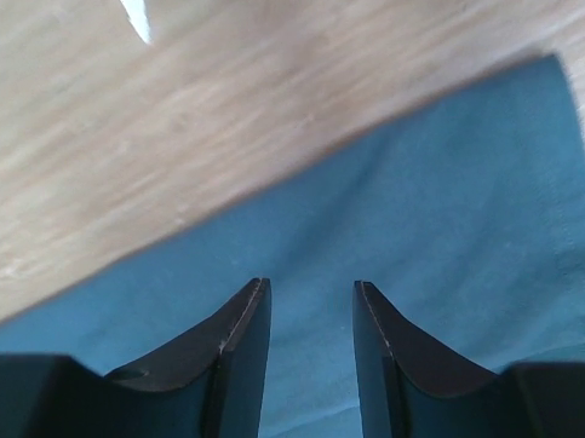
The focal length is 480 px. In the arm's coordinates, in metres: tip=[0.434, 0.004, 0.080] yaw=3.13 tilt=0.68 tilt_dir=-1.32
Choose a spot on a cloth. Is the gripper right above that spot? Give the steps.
Cloth: at (463, 207)
Going straight down, the gripper lands at: (340, 245)
Error right in the image ≈ 0.051 m
Error up in the image ≈ 0.020 m
Image right, in the arm's axes = (cos(yaw), sin(yaw)) = (cos(3.13), sin(3.13)) = (-1.000, 0.012)
Image up, in the arm's axes = (-sin(yaw), cos(yaw)) = (-0.012, -1.000)
Move = error right · image right + error up · image up = 0.051 · (-1.000, 0.012) + 0.020 · (-0.012, -1.000) = (-0.051, -0.019) m
Goal = tip + move = (0.434, 0.004) + (-0.051, -0.019) = (0.383, -0.015) m
Length of the move = √((-0.051)² + (-0.019)²) = 0.054 m
Lined up (within 0.02 m)? 0.054 ≥ 0.02, so no
